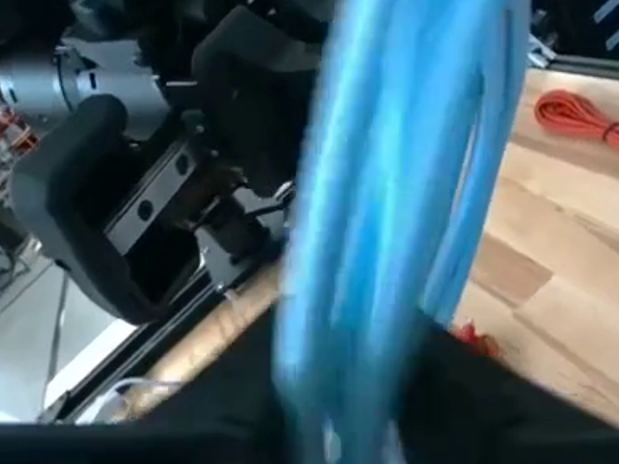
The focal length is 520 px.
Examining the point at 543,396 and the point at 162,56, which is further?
the point at 162,56

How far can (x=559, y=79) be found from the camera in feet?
1.718

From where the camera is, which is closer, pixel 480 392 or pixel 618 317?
pixel 480 392

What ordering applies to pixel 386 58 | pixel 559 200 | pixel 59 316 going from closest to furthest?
pixel 386 58 → pixel 559 200 → pixel 59 316

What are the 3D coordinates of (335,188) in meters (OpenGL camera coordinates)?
(0.003, 0.006, -0.066)

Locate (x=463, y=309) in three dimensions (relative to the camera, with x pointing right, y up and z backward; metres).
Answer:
(0.120, -0.061, -0.406)

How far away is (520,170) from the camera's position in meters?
0.469

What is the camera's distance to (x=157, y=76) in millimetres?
166

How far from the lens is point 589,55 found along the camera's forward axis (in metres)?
0.680

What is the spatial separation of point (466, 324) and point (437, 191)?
32.7 cm

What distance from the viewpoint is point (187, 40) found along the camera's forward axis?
17.7cm

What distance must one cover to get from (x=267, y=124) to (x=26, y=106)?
4.45 inches

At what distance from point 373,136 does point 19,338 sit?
14.516 ft

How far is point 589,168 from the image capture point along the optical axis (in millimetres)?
421

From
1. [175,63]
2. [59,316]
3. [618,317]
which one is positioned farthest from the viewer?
[59,316]

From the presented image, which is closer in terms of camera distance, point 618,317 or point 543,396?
point 543,396

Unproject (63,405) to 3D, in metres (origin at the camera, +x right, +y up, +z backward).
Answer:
(-0.332, -0.234, -0.684)

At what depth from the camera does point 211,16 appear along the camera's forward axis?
17.5 centimetres

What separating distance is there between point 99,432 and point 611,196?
0.430 metres

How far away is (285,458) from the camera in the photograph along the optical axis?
0.074 m

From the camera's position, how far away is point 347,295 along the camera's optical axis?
0.071m

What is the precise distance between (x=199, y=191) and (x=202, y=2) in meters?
0.063
